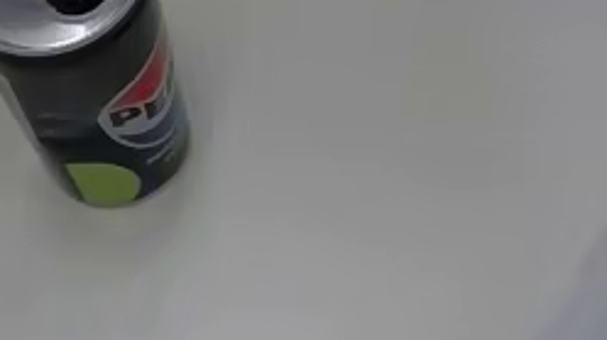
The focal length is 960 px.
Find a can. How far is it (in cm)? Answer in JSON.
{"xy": [69, 13], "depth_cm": 24.2}
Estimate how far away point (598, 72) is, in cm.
32.5
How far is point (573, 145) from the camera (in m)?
0.315
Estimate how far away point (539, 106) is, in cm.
32.3
